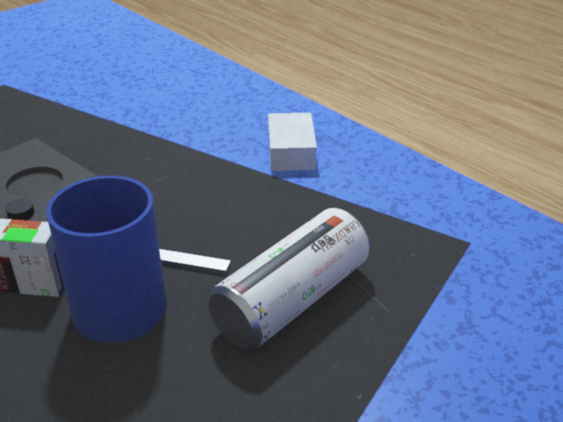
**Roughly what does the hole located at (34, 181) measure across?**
5 cm

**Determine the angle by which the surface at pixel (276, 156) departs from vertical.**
0°

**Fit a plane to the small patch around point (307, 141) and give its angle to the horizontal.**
0°

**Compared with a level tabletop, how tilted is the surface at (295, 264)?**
25°

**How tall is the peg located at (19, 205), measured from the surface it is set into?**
1 cm

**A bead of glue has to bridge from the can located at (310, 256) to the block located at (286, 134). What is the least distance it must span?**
13 cm

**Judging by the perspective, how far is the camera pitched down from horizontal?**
36°

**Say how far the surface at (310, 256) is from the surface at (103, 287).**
15 cm

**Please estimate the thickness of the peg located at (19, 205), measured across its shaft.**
2 cm

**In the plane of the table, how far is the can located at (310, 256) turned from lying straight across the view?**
48°

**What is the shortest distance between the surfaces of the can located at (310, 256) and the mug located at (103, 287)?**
4 cm

